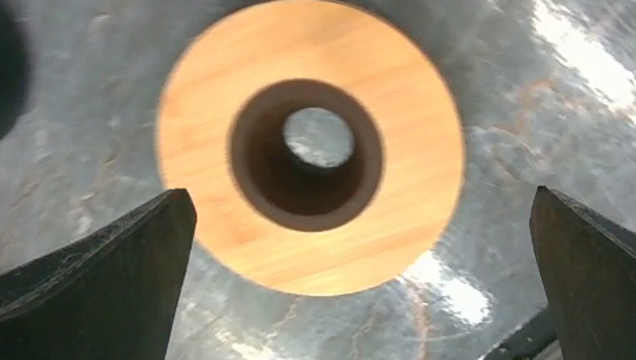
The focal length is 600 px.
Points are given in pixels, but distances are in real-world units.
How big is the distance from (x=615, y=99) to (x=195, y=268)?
20.0 cm

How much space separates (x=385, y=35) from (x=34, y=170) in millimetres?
181

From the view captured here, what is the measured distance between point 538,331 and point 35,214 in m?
0.242

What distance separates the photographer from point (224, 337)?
0.302 metres

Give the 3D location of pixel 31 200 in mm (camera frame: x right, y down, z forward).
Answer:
(-135, 9, 296)

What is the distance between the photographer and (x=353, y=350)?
0.290 metres

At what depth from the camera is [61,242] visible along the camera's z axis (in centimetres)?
30.1

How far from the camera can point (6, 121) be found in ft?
0.891

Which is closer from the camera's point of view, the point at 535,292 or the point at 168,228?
the point at 168,228

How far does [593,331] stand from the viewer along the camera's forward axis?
10.9cm

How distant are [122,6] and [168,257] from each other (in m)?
0.154

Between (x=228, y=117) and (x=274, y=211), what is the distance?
0.042m

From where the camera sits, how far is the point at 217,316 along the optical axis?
29.8 cm

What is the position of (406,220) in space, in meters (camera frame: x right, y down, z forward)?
(0.035, 0.015, 0.232)

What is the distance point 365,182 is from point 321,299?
0.253 ft

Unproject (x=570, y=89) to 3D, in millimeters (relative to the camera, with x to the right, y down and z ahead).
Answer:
(99, -35, 226)

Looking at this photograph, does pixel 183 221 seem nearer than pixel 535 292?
Yes

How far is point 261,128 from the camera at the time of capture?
0.787 feet

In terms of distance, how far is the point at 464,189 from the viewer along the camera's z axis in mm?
250

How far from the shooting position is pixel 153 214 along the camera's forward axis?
0.423 ft

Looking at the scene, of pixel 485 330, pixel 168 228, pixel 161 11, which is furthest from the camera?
pixel 485 330

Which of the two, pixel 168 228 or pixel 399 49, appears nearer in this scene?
pixel 168 228

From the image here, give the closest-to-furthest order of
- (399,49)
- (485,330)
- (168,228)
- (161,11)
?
(168,228)
(399,49)
(161,11)
(485,330)
